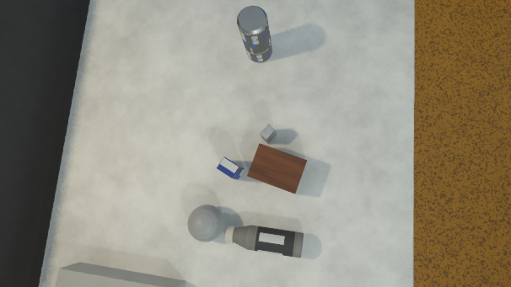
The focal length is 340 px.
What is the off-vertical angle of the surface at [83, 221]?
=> ~90°.
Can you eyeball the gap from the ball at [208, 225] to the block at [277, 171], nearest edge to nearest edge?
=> ~8.1 cm.
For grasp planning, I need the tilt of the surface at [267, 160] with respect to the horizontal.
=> ~0°.
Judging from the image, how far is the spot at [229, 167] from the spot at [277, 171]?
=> ~8.4 cm.
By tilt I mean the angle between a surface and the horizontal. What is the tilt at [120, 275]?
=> ~88°.
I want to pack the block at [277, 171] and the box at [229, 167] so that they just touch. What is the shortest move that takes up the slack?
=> ~1.7 cm.
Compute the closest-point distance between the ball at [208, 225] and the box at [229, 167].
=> ~6.1 cm.
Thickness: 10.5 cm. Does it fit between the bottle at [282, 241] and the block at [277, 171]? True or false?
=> False.
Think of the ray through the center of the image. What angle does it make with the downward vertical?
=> ~11°.
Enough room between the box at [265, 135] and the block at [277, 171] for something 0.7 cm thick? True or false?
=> True.
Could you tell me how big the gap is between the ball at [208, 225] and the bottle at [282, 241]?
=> ~0.6 cm.
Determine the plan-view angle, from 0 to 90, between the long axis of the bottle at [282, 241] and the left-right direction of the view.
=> ~8°.
